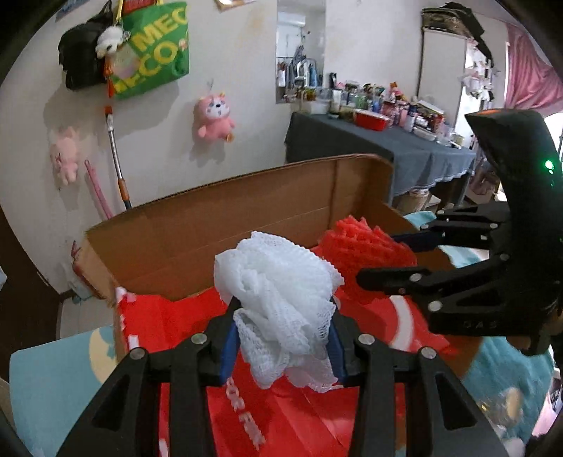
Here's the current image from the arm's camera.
1. What distance is the surface at (205,79) from the camera at?
Approx. 0.712 metres
2. Of the surface at (251,394) and the surface at (431,283), which lies nearer to the camera?
The surface at (431,283)
3. Report the depth value at the surface at (229,365).
Approx. 0.069 metres
4. Which is closer to where the photo was taken from, the surface at (261,89) or the surface at (260,313)?
The surface at (260,313)
5. Say the depth of the surface at (157,117).
Approx. 0.722 metres
